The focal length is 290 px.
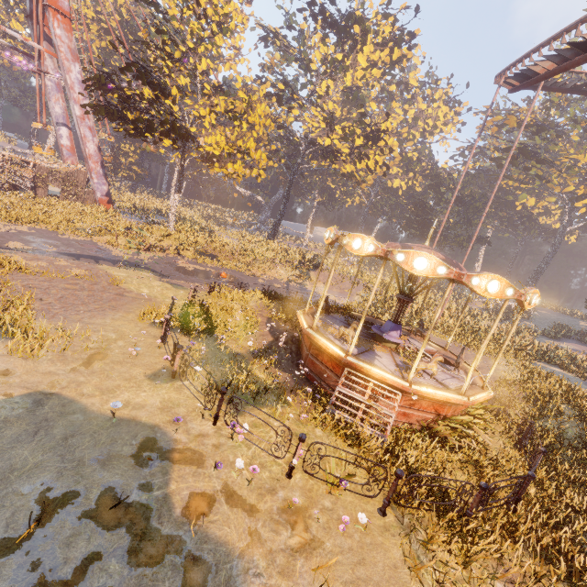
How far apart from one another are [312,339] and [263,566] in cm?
689

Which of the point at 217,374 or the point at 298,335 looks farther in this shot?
the point at 298,335

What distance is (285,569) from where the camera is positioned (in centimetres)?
441

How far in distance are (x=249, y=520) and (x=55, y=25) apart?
1454 inches

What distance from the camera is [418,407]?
9.38 metres

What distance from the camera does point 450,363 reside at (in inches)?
511

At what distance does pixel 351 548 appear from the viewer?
16.5ft

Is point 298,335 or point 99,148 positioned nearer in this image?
point 298,335

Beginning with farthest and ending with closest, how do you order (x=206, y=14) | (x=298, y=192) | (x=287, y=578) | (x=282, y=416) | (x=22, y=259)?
(x=298, y=192)
(x=206, y=14)
(x=22, y=259)
(x=282, y=416)
(x=287, y=578)

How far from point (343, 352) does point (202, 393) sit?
458 cm

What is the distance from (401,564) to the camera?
5.01 metres

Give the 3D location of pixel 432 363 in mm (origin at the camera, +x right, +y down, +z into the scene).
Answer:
(4549, 2297, 9609)

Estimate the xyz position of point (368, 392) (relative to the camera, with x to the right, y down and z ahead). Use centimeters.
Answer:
(221, 292, 869)

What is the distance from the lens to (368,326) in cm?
1449

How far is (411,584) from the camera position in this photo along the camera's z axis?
4742 millimetres

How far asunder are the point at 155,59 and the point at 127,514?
101ft

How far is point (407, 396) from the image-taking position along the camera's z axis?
30.3 feet

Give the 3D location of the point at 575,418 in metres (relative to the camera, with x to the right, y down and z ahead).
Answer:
(11.59, 5.15, 12.06)

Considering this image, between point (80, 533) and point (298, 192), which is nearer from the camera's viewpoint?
point (80, 533)

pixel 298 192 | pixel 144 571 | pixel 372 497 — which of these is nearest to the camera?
pixel 144 571

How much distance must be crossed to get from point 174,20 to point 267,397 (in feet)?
91.6

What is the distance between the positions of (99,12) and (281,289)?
61.0 m

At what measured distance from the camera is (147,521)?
14.7 feet
